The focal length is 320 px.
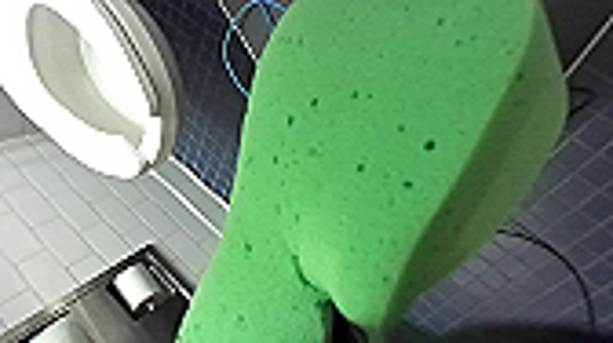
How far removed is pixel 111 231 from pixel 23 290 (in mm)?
239

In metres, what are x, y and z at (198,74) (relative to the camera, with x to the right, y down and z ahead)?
(-0.311, -0.313, 1.000)

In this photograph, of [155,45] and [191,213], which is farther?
[191,213]

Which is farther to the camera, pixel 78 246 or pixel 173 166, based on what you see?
pixel 173 166

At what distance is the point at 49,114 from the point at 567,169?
42.24 inches

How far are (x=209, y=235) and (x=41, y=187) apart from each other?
1.754ft

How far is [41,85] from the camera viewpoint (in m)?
0.719

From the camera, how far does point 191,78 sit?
3.358 feet

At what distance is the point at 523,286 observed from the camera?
0.680 m

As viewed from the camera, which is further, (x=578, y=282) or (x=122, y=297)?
(x=122, y=297)

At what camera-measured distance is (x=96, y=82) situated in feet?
2.577

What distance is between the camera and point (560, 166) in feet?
1.889

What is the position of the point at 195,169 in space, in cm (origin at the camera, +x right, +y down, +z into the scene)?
(-37.8, -1.7, 117.5)

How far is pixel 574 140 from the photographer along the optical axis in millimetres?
550

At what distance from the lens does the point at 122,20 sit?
0.524 m

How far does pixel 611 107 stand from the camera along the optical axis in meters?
0.516

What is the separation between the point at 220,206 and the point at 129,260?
1.138ft
